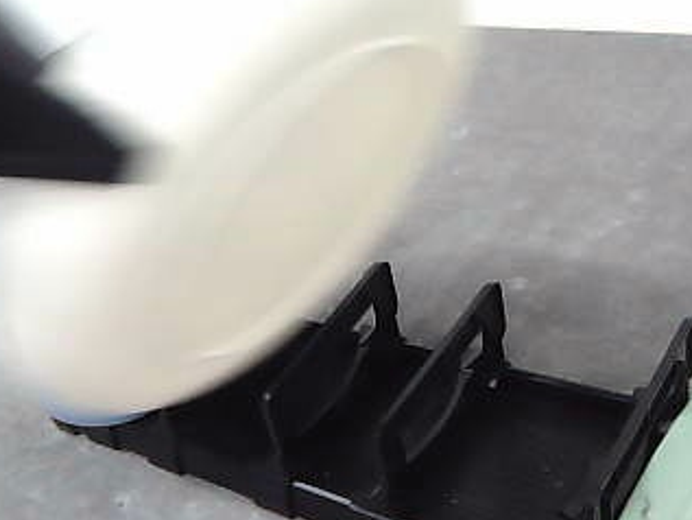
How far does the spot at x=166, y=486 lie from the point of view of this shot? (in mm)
About 497 mm
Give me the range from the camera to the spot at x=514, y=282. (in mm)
About 567 mm
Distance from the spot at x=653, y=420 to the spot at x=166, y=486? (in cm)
About 24.2 cm
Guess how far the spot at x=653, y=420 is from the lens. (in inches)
About 15.4 in
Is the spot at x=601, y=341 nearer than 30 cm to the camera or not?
No
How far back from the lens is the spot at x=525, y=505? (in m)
About 0.433 m
